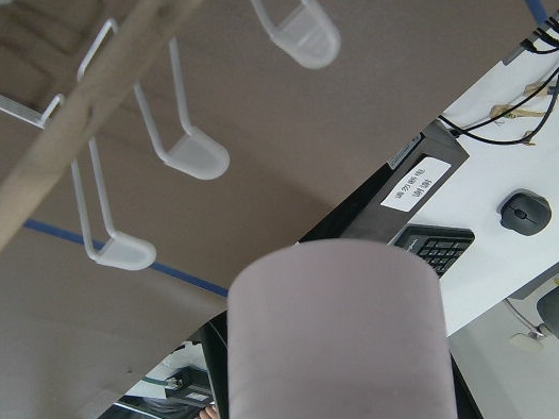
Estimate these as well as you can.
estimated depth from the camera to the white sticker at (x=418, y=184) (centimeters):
56.6
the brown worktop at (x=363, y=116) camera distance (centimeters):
42.5
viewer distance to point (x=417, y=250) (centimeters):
76.0
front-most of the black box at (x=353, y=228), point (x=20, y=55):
point (x=20, y=55)
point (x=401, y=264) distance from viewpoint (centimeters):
12.8
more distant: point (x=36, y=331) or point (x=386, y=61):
point (x=36, y=331)
